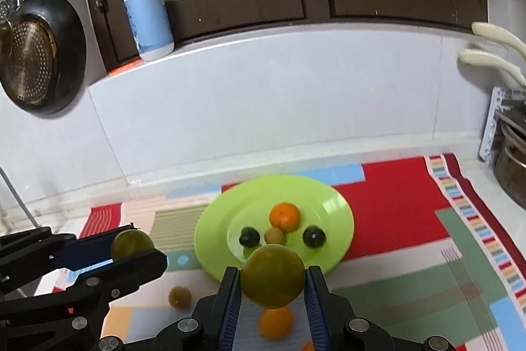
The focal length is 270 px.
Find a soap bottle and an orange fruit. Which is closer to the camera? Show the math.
Soap bottle: pixel (148, 17), depth ~ 29.4 cm
Orange fruit: pixel (284, 215), depth ~ 35.2 cm
Depths: 29.4 < 35.2
Answer: soap bottle
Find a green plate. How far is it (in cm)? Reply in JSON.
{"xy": [247, 203], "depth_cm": 42.2}
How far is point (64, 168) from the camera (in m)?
0.429
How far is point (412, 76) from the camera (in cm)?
36.5
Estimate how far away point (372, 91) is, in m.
0.383
